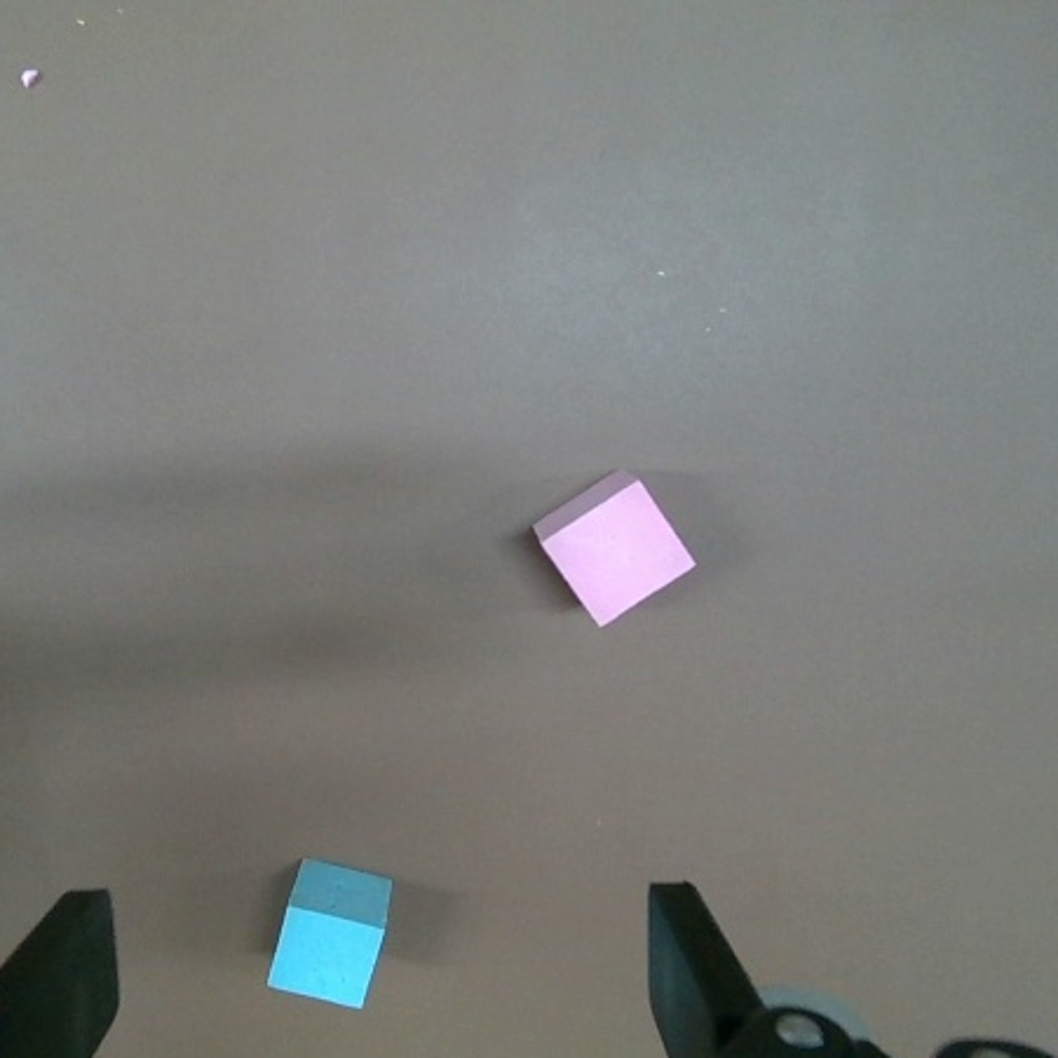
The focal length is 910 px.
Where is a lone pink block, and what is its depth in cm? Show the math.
Location: (615, 547)
Edges: (564, 579), (662, 514)
Span in the image = √((662 - 564)² + (579 - 514)²) = 118 px
Physical span ≈ 6.3 cm
Distance from the camera = focal length · physical span / span in the image = 910 · 6.3 / 118 = 48.6 cm
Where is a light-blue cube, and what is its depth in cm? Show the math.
Location: (329, 930)
Edges: (316, 997), (348, 868)
Span in the image = √((348 - 316)² + (997 - 868)²) = 133 px
Physical span ≈ 7.9 cm
Distance from the camera = focal length · physical span / span in the image = 910 · 7.9 / 133 = 54.1 cm
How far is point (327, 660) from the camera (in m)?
0.575
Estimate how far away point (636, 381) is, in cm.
53.4
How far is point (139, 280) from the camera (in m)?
0.531
